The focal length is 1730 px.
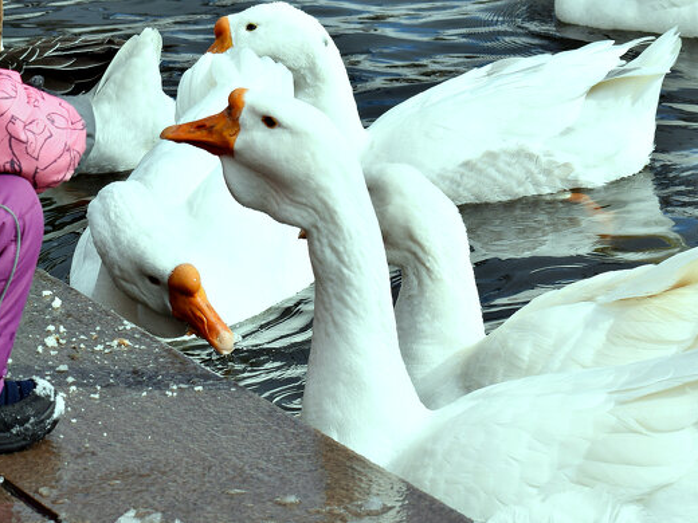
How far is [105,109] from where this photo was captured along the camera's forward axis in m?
7.52

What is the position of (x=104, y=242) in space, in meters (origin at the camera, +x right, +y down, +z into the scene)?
(-0.83, -0.07, 5.86)

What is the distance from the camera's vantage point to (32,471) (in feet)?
11.4

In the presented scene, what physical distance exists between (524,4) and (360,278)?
540 cm

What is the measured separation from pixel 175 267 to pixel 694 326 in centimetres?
181

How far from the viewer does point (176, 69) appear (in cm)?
844

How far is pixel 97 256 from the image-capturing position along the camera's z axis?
6231mm

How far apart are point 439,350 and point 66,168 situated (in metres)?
1.93

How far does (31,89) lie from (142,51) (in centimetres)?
393

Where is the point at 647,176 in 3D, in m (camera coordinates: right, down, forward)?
(1.23, -0.35, 7.08)

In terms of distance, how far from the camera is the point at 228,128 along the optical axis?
426 cm

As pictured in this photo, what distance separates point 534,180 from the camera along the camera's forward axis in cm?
692

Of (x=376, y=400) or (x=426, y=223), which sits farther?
(x=426, y=223)

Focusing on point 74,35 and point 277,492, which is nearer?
point 277,492

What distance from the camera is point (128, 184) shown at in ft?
19.8

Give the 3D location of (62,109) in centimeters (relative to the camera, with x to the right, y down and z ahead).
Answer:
(-58, -31, 350)

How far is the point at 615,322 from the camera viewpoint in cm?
473

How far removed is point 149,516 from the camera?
10.7 feet

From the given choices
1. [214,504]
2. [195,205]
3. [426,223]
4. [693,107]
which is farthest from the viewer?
[693,107]

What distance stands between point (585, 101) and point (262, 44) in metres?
1.32

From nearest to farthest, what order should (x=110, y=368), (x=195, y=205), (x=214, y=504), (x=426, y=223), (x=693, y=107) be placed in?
(x=214, y=504) → (x=110, y=368) → (x=426, y=223) → (x=195, y=205) → (x=693, y=107)

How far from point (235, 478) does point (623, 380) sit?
1134mm
